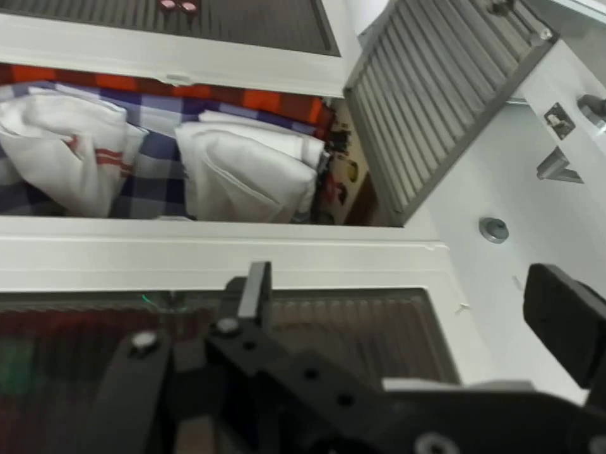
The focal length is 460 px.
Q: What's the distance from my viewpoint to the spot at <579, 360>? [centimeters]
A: I'd say 13.1 centimeters.
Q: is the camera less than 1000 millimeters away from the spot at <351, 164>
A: yes
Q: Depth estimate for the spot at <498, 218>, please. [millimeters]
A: Estimated at 949 millimeters.
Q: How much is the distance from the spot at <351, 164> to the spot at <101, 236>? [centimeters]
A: 27.6 centimeters
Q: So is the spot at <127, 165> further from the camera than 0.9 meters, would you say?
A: no
